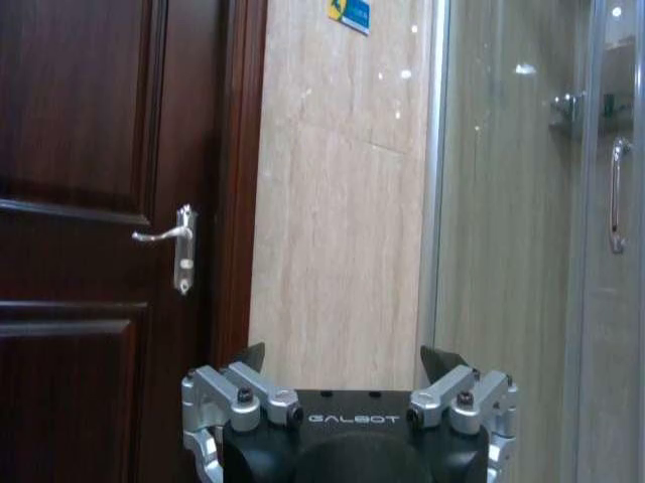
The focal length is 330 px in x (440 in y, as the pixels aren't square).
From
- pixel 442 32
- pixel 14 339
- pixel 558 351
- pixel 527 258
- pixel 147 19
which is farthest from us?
pixel 558 351

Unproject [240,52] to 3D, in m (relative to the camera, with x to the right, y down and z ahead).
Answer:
(-0.178, -0.296, 0.668)

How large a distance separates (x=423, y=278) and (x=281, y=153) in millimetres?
458

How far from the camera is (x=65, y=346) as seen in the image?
0.623 meters

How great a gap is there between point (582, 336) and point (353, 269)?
18.04 inches

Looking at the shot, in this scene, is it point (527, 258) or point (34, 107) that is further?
point (527, 258)

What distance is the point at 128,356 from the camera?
66.6 cm

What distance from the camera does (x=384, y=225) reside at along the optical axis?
2.773ft

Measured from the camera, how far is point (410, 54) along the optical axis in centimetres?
89.2

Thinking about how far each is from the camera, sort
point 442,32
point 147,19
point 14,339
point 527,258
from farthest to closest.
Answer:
point 527,258
point 442,32
point 147,19
point 14,339

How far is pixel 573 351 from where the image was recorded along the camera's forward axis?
1.937 ft

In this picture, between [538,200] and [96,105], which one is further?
[538,200]

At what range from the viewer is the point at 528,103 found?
1.144m

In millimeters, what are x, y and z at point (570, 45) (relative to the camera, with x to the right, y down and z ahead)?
(987, -606, 1315)

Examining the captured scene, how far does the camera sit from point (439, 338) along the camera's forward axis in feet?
2.959

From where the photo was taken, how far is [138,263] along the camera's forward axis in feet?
2.210

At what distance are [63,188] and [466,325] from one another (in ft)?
3.326

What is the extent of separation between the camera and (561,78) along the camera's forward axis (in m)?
1.283

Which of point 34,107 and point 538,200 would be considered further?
point 538,200

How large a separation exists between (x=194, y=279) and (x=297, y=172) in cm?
28.8

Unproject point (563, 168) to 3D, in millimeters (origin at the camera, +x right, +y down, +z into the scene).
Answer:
(941, -229, 1290)

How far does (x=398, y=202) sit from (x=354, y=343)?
0.300 meters

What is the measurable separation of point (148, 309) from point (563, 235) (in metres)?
1.445
